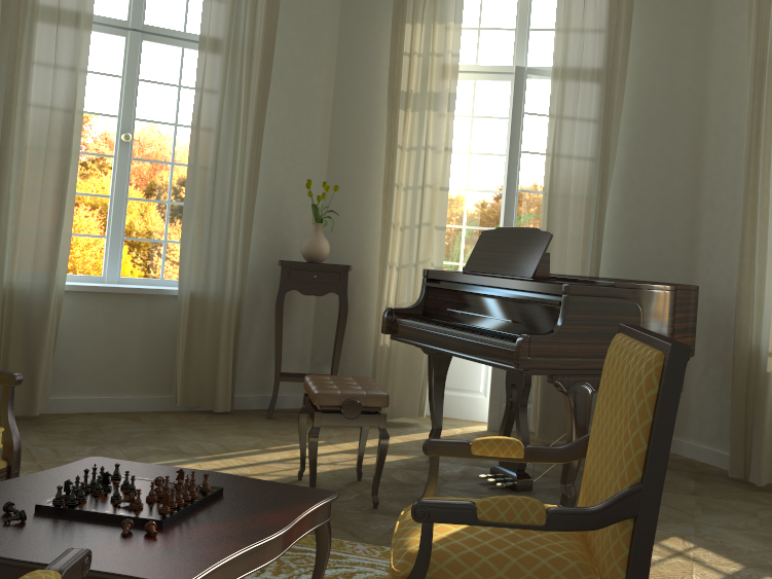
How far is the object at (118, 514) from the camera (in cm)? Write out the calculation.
Endpoints: (34, 511), (222, 495)
Actual size ≈ 52.7 cm
Size in the image = sqrt((222 - 34)^2 + (511 - 495)^2) = 189 px
Focal length ≈ 910 px
Distance = focal length * actual size / size in the image = 910 * 52.7 / 189 = 253.7 cm
